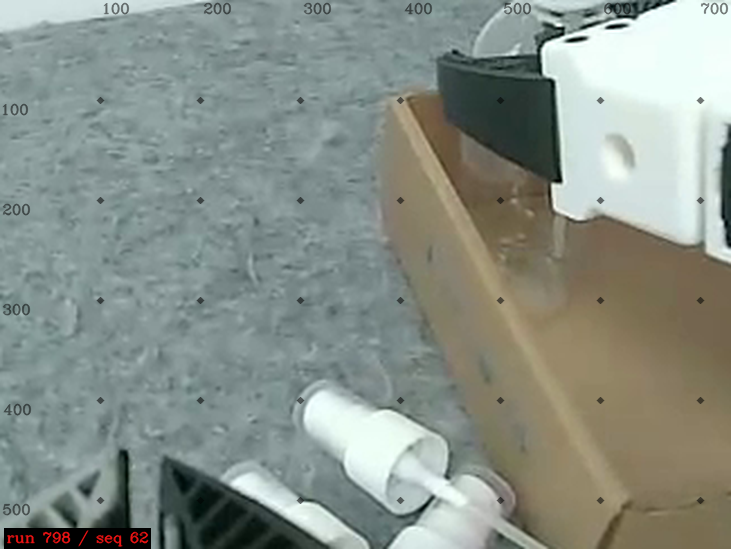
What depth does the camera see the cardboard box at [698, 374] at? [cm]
31.1
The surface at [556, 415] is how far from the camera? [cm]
23.4
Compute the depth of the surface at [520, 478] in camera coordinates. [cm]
26.0
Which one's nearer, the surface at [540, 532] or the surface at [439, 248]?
surface at [540, 532]
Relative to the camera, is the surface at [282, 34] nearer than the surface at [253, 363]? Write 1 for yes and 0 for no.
0
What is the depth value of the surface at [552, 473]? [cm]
24.2
